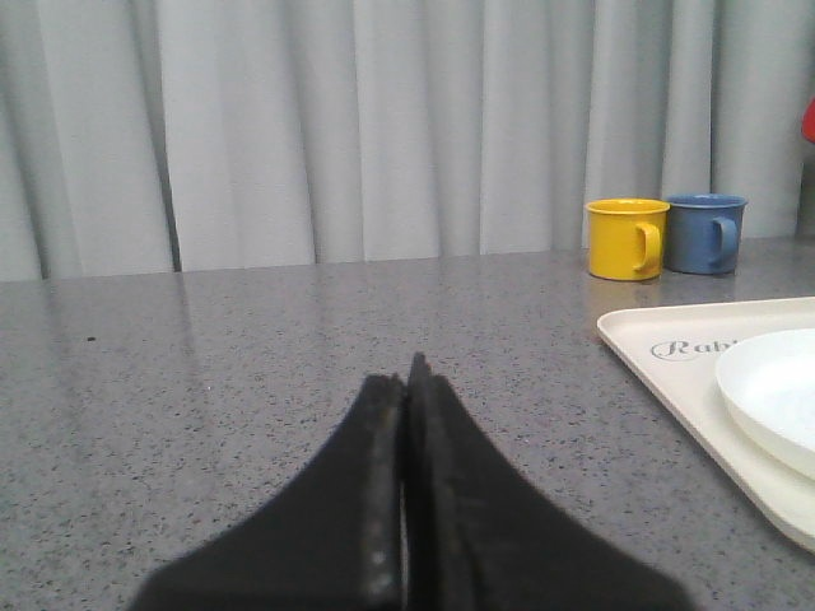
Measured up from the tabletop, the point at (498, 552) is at 129 mm.
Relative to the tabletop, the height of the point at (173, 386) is 0 mm.
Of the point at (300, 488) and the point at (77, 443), the point at (77, 443) is lower.
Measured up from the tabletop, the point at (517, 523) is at 128 mm.
